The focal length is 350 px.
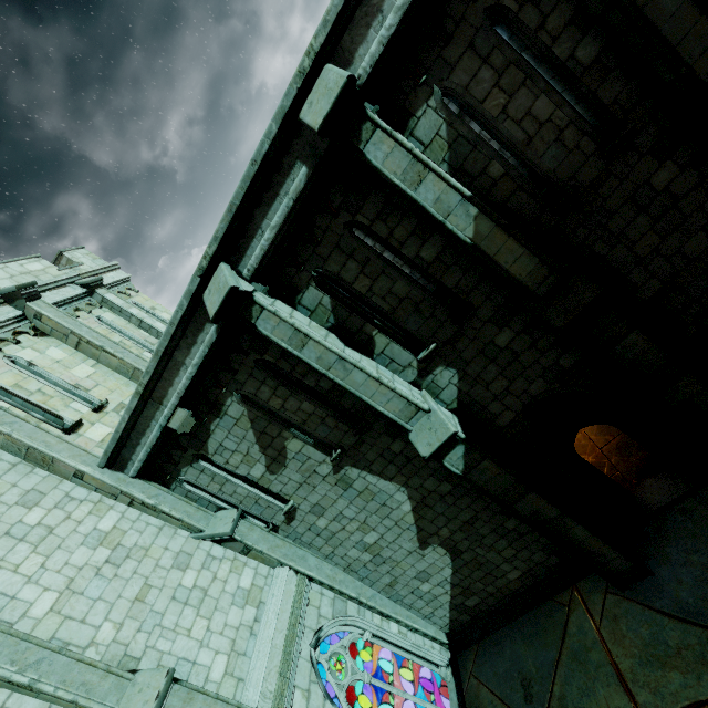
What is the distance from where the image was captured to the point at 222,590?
773cm

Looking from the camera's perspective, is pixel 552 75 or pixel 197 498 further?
pixel 197 498

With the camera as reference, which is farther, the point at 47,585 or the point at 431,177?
the point at 47,585

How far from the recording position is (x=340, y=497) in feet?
27.4

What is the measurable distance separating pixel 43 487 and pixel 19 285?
19.6 feet

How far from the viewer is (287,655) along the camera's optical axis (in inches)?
282

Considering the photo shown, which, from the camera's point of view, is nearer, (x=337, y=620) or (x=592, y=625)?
(x=592, y=625)

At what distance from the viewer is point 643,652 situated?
6539mm

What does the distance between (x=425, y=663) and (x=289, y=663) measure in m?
4.25

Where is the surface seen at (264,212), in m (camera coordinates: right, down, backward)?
(-1.41, -2.24, -5.62)

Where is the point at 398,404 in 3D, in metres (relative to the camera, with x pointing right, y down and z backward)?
(0.85, 0.95, -6.68)

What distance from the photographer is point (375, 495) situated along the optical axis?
8.20 m

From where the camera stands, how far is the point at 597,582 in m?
7.79

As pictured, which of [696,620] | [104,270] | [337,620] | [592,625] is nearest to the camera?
[696,620]

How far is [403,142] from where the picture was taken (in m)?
4.87

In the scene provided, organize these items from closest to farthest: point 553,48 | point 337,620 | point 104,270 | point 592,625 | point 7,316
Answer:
point 553,48
point 592,625
point 337,620
point 7,316
point 104,270

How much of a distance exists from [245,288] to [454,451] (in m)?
4.78

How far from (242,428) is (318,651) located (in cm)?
525

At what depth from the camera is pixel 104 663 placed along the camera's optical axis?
5.70 m

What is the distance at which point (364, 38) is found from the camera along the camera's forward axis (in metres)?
4.64

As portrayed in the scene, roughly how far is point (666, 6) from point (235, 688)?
39.7 feet

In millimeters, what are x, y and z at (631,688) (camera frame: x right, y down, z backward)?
(5015, 6056, -6406)

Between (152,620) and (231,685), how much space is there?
191 cm
